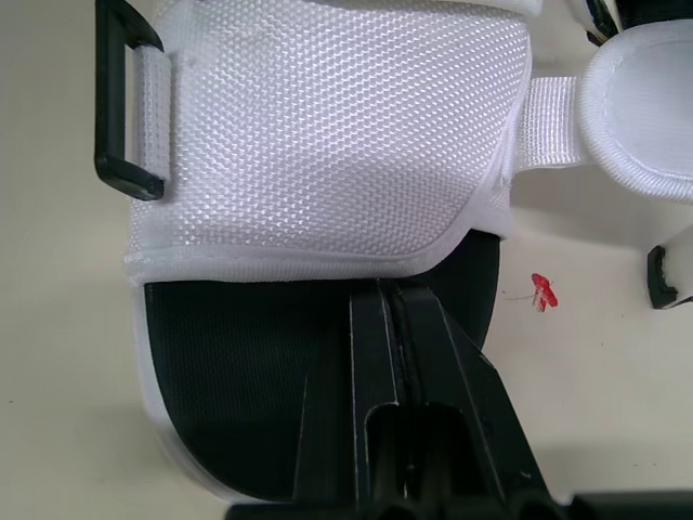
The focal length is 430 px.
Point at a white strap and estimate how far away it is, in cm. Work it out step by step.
Position in the image: (549, 143)
Opposite edges: (546, 77), (553, 167)
Apparent span = √((553 − 546)² + (167 − 77)²) = 90 px
Physical span ≈ 2.4 cm
Depth = focal length × physical span / apparent span = 430 × 2.4 / 90 = 11.5 cm
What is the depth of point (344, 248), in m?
0.080
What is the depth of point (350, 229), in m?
0.079
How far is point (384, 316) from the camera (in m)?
0.075
